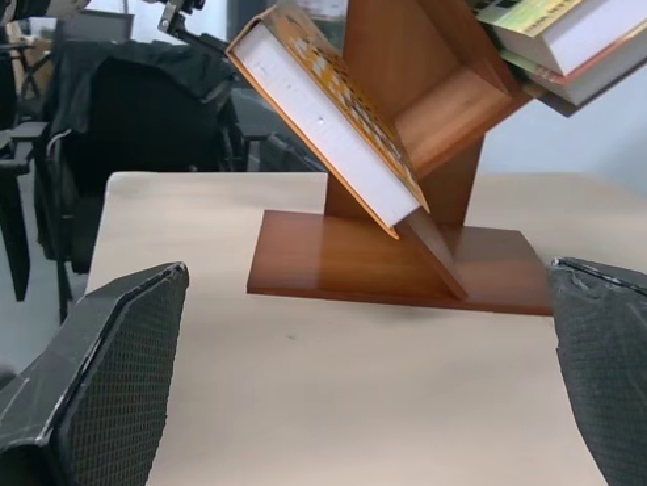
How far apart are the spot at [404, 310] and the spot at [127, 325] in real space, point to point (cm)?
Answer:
roughly 40.4 centimeters
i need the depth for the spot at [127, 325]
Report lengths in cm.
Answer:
roughly 7.5 centimeters
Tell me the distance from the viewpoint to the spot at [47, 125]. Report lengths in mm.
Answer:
roughly 1252 millimeters
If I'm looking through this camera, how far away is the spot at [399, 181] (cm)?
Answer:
roughly 35.3 centimeters
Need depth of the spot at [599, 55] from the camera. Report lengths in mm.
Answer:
roughly 286 millimeters
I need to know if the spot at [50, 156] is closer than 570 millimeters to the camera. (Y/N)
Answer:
N
